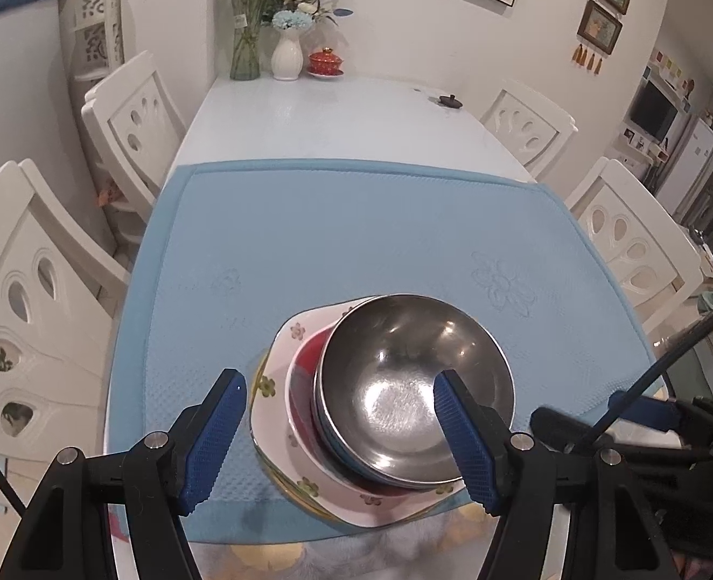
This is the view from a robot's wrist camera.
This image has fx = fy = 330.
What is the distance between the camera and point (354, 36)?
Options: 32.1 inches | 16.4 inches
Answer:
32.1 inches
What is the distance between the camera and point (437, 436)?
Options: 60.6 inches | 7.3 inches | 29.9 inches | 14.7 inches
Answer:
7.3 inches
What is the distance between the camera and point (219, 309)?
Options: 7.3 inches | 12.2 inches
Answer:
12.2 inches
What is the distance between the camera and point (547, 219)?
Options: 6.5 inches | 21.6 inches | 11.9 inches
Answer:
21.6 inches
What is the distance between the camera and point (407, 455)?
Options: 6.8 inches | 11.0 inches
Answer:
6.8 inches
